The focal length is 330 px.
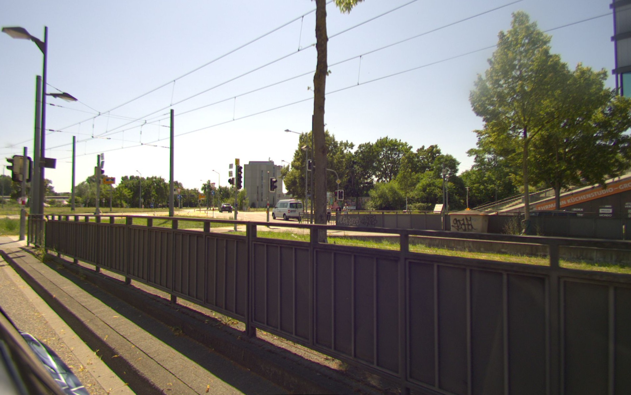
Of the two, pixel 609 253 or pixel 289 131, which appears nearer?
pixel 609 253

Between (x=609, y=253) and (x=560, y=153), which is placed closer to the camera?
(x=609, y=253)

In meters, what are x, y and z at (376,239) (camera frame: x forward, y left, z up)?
(12.64, -2.52, -1.60)

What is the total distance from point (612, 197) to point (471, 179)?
121 feet

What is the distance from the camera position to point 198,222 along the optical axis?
23.4m

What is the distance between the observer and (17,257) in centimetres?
777

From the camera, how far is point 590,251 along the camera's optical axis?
27.7 ft

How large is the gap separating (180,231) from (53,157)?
888 centimetres

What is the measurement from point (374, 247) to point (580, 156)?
17.0 m

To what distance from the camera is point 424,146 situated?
7504cm

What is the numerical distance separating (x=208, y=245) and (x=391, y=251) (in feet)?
19.7

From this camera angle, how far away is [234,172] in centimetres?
1933

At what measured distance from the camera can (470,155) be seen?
63930mm

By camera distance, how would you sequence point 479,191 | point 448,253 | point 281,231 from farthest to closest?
1. point 479,191
2. point 281,231
3. point 448,253

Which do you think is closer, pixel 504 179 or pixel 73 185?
pixel 73 185

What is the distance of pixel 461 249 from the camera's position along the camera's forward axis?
10516 millimetres

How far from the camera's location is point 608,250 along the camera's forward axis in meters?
8.24

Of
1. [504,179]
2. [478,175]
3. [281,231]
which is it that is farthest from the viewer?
[478,175]

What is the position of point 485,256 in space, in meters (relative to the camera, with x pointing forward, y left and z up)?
(9.15, -4.87, -1.63)

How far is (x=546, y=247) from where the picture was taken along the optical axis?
29.8 feet

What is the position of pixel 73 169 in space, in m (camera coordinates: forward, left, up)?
(37.43, 27.06, 3.00)

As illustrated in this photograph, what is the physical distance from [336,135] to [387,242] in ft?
107

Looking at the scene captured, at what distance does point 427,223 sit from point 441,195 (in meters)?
51.6
